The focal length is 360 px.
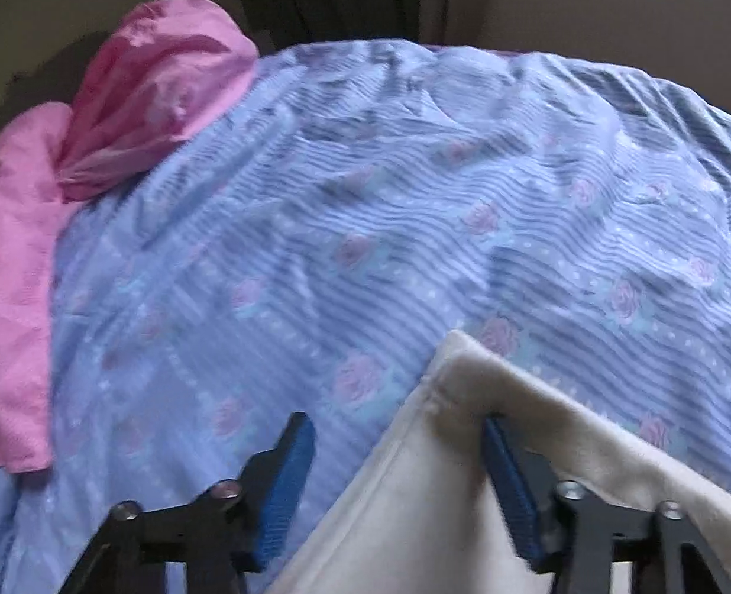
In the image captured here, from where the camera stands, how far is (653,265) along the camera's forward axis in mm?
143

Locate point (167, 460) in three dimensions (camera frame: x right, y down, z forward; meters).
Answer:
(-0.100, 0.078, 0.147)

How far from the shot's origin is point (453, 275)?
0.16 m

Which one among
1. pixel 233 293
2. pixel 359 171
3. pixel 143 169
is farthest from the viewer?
pixel 143 169

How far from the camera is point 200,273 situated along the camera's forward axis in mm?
211

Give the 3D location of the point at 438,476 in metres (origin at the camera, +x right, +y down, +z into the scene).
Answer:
(0.024, 0.061, 0.111)

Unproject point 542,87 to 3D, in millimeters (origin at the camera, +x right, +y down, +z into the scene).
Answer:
(144, -183, 245)

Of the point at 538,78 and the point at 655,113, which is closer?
the point at 655,113

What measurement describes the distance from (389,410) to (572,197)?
0.504 ft

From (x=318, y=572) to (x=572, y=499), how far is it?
0.09 meters

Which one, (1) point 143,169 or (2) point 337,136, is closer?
(2) point 337,136

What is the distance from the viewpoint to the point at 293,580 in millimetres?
101

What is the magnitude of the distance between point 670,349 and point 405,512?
0.14 m

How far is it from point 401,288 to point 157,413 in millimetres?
143

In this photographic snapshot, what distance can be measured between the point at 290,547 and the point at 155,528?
72mm

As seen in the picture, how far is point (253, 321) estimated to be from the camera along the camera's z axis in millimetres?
179

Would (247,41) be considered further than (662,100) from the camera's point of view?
Yes

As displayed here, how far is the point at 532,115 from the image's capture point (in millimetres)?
227

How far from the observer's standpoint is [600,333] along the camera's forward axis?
133 millimetres

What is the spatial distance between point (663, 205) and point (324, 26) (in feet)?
5.15

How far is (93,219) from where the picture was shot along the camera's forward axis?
316 mm

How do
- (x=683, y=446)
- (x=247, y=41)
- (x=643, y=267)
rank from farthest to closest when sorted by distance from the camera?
(x=247, y=41)
(x=643, y=267)
(x=683, y=446)

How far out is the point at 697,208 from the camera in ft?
0.51
